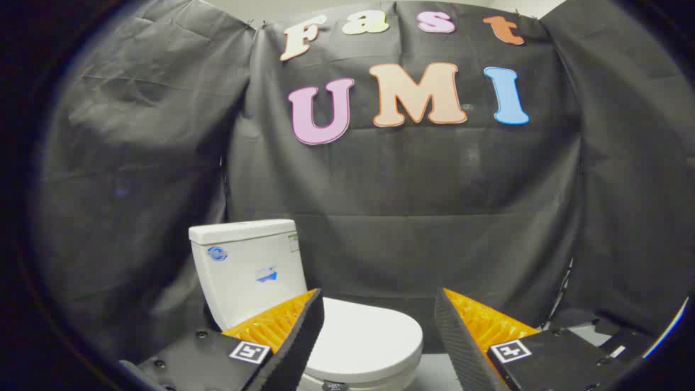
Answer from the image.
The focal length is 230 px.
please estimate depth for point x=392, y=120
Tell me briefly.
Depth: 76.1 cm.
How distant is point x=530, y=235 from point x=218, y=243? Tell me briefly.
Best guess: 98.3 cm.
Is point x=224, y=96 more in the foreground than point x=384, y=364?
no
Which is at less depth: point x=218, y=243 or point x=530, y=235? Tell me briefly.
Point x=218, y=243, by the look of it.
